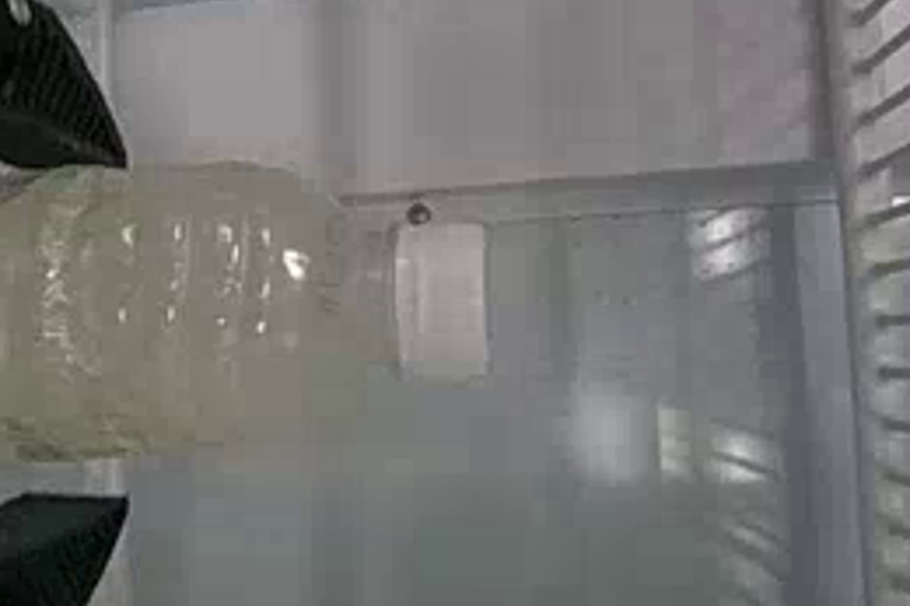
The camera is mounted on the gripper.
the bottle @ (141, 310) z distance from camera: 14.9 cm
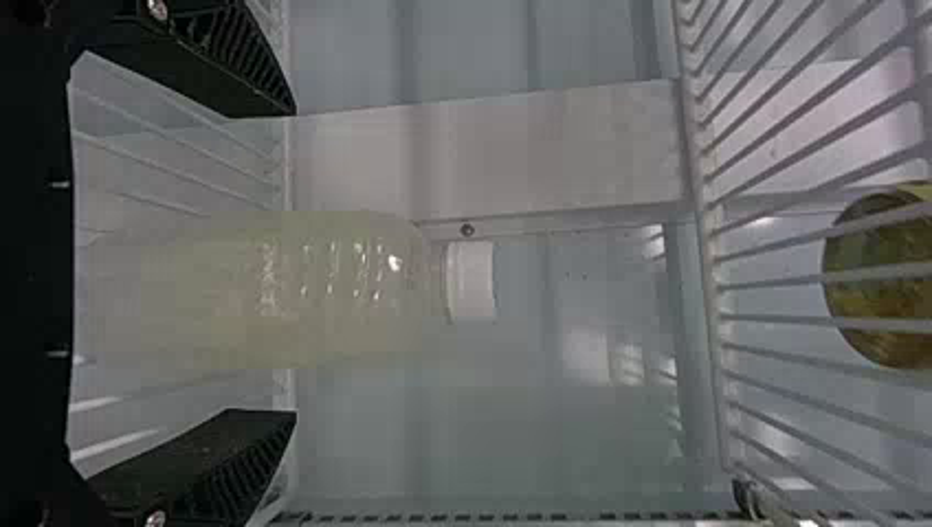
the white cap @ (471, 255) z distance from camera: 17.2 cm
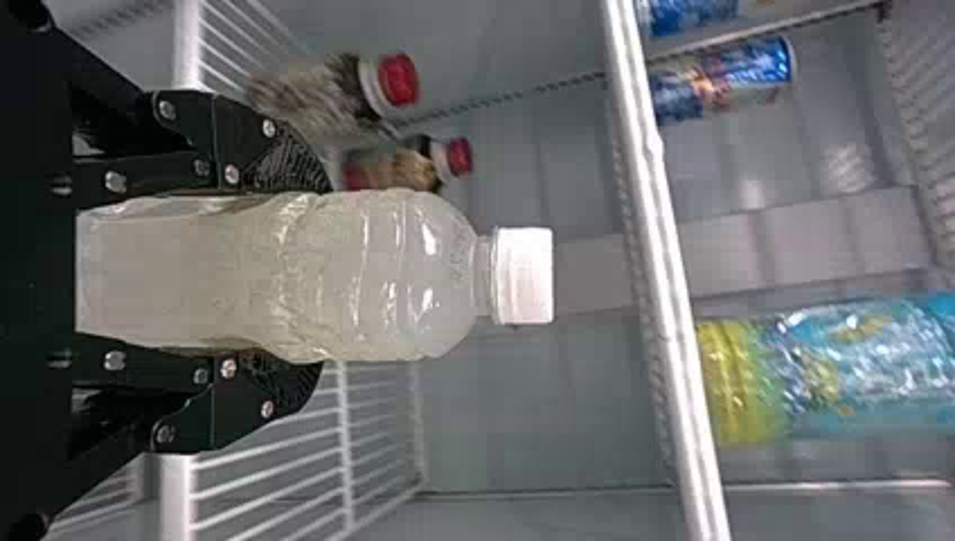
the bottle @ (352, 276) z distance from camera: 14.3 cm
